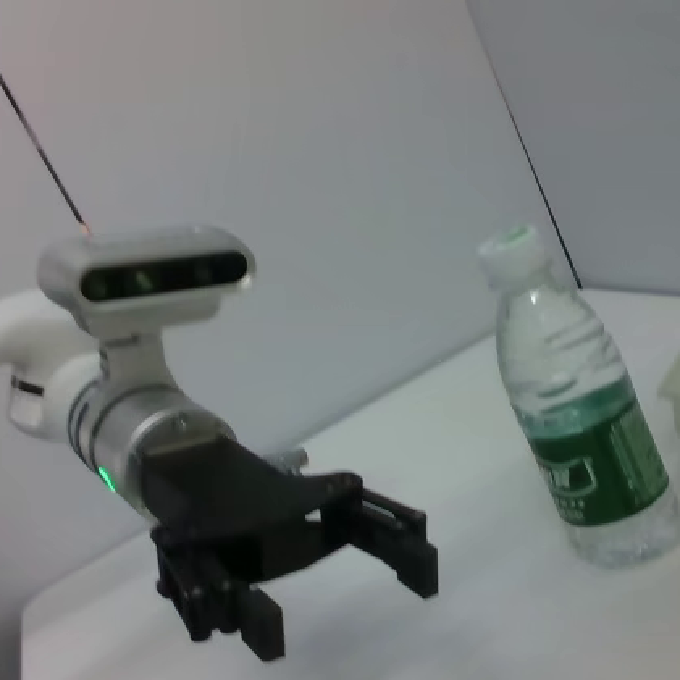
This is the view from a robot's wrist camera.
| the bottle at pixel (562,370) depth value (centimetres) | 46.9 |
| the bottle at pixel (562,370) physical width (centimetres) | 5.8 |
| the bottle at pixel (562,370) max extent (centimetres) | 18.0 |
